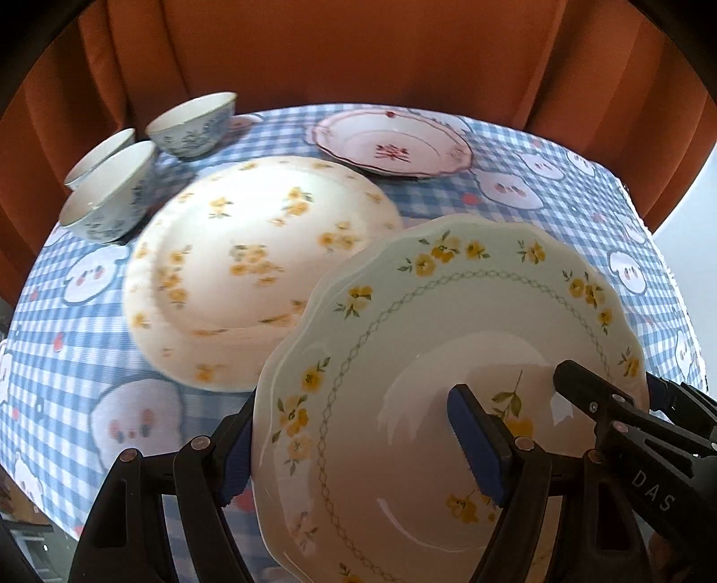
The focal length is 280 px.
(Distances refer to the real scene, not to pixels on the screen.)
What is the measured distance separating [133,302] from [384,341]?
162mm

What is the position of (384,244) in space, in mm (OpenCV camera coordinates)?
(9, -26, 102)

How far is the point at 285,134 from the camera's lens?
303mm

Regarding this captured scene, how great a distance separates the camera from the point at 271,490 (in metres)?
0.074

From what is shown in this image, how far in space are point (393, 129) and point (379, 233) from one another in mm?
227

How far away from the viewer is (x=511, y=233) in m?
0.113

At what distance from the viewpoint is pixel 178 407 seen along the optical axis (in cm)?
14.1

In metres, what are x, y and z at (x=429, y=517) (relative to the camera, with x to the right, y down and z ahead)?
(0.031, 0.092, 0.096)

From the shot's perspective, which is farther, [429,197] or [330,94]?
[330,94]

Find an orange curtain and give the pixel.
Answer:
[359, 54]

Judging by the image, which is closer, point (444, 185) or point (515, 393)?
point (515, 393)

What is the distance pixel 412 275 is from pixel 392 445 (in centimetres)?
7.2

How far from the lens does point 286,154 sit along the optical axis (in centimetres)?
27.6

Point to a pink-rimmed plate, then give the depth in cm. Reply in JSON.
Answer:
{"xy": [392, 144], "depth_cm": 28.8}

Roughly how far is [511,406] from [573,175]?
20.06 inches

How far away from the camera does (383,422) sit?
109 millimetres

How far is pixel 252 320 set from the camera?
16.4cm

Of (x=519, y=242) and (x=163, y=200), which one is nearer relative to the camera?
(x=519, y=242)

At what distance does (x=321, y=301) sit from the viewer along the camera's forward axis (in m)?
0.094
